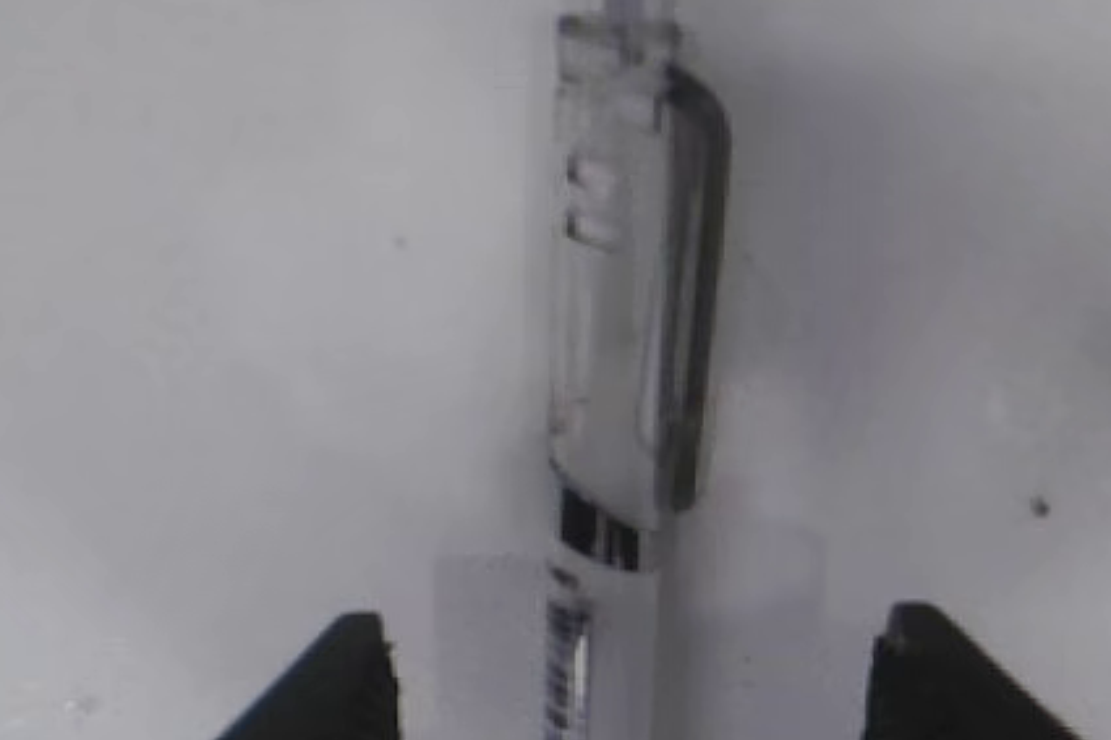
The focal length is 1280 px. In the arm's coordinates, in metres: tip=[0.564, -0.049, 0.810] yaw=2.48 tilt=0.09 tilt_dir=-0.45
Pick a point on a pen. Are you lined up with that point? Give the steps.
Pen: pixel (641, 126)
Going straight down, the gripper lands at: (631, 604)
Error right in the image ≈ 0.000 m
Error up in the image ≈ 0.047 m
Image right, in the arm's axes = (cos(yaw), sin(yaw)) = (cos(2.48), sin(2.48)) = (-0.789, 0.614)
Image up, in the arm's axes = (-sin(yaw), cos(yaw)) = (-0.614, -0.789)
Move = error right · image right + error up · image up = 0.000 · (-0.789, 0.614) + 0.047 · (-0.614, -0.789) = (-0.029, -0.037) m
Target = tip + move = (0.564, -0.049) + (-0.029, -0.037) = (0.535, -0.086) m
Distance to move = √((-0.029)² + (-0.037)²) = 0.047 m
Lined up (within 0.02 m)? 0.047 ≥ 0.02, so no
